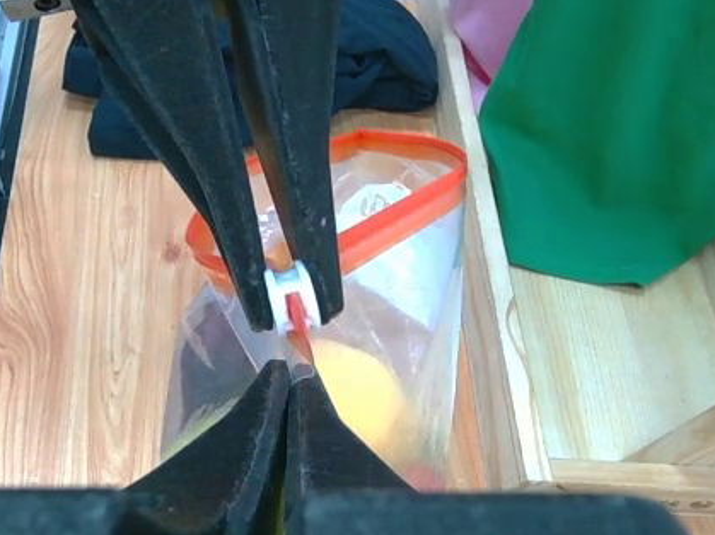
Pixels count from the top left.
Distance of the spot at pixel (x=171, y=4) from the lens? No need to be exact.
10 cm
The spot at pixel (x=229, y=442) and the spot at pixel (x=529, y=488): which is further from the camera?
The spot at pixel (x=529, y=488)
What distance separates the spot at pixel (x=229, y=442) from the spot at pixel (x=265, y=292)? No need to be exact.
5 cm
